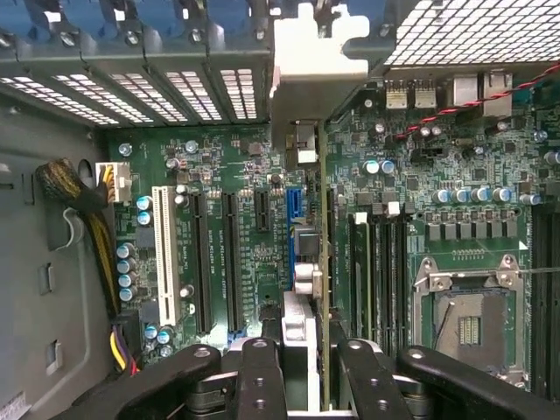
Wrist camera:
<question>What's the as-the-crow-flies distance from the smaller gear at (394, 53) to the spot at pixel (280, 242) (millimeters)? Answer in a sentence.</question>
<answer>I'd need a view that shows the smaller gear, and this one doesn't.</answer>
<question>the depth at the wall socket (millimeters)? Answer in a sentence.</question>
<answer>This photo doesn't show any wall socket.</answer>
